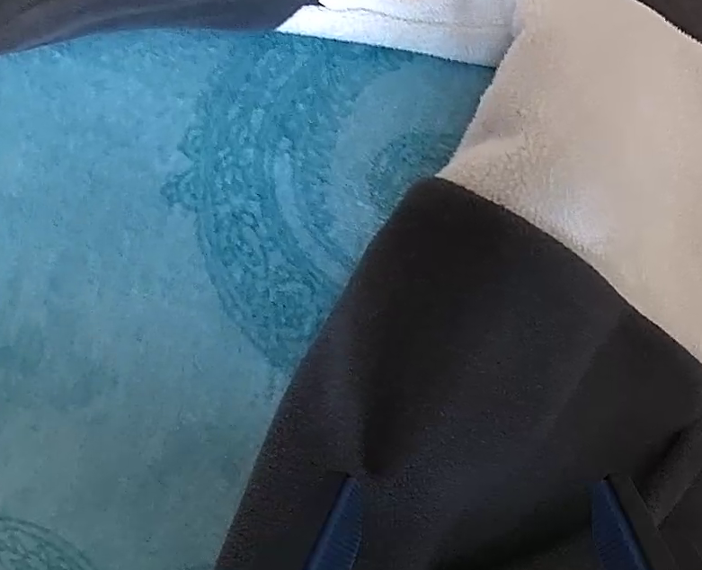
Question: From where the camera sits, does pixel (431, 369) lie nearer than pixel (56, 297)? Yes or no?
Answer: yes

Question: From where the camera sits, does pixel (231, 433) lie nearer than pixel (662, 456)? Yes or no?
Answer: no

Question: What's the range from the camera to pixel (125, 366)?
Answer: 18.6 cm

Question: What's the camera's distance to pixel (74, 564)?
Answer: 17.3 cm

